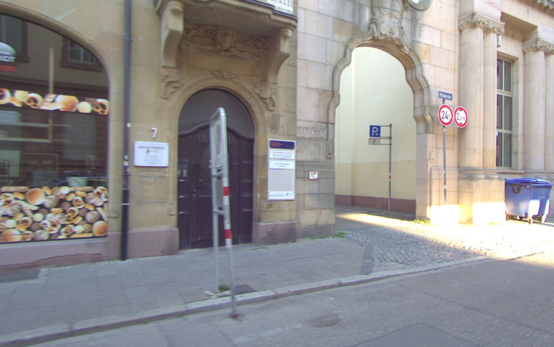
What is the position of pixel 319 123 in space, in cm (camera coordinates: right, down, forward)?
(100, -113, 849)

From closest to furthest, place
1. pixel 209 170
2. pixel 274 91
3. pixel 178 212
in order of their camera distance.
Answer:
pixel 209 170 → pixel 178 212 → pixel 274 91

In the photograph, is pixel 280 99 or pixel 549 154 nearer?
pixel 280 99

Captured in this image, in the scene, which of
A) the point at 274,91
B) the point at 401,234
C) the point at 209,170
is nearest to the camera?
the point at 209,170

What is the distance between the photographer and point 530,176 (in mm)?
10955

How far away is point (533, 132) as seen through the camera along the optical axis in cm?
1228

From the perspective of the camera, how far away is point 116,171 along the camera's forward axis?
6091 mm

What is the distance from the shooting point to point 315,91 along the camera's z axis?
8.48m

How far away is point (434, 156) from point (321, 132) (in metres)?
4.02

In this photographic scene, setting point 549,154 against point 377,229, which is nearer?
point 377,229

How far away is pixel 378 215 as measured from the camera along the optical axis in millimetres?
11750

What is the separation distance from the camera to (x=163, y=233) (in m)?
6.40

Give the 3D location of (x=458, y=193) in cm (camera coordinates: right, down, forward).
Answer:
(543, 58, 1062)

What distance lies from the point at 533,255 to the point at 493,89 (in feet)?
21.0

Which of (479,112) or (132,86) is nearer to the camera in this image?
(132,86)

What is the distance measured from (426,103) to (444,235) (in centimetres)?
375

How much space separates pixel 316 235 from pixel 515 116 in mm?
9319

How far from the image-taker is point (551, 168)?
46.9 ft

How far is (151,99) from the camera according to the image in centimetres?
634

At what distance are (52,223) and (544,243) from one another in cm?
981

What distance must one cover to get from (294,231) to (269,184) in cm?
129

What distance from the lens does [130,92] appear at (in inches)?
245

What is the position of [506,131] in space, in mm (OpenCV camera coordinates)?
(8282, -1448, 12754)
